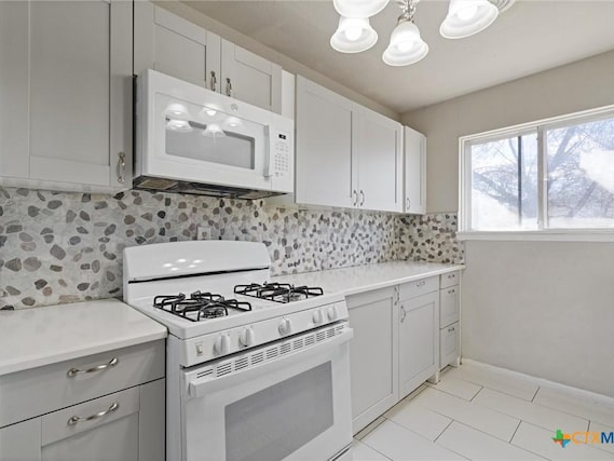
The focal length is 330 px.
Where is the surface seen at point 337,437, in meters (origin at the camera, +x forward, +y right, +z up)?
(1.56, 0.14, -0.98)

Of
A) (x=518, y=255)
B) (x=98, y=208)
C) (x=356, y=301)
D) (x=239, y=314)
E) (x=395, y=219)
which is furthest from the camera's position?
(x=395, y=219)

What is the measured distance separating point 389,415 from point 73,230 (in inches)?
82.7

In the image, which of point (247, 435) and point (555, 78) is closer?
point (247, 435)

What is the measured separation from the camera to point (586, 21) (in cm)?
198

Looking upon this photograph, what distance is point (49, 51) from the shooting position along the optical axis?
1.16 m

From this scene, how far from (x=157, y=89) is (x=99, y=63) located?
24cm

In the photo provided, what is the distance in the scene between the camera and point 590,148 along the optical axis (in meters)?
2.50

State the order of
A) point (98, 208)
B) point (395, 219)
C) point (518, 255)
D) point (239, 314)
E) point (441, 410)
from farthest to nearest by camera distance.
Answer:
point (395, 219)
point (518, 255)
point (441, 410)
point (98, 208)
point (239, 314)

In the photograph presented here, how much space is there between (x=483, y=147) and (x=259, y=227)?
223cm

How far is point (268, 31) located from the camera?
2069 mm

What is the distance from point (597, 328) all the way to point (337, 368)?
2.06 meters

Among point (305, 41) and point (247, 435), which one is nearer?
point (247, 435)

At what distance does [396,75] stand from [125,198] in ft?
7.11

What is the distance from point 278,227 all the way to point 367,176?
31.3 inches

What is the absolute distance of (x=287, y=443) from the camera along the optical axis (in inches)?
53.3

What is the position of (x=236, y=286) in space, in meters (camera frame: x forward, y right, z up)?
(1.74, -0.37, -0.30)

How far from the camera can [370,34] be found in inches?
57.9

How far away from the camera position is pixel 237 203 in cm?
204

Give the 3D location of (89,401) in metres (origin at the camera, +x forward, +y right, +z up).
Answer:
(0.96, -0.64, -0.50)

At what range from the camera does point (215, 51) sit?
1590 millimetres

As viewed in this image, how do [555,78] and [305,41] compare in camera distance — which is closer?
[305,41]

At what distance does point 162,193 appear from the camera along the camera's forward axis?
172 cm
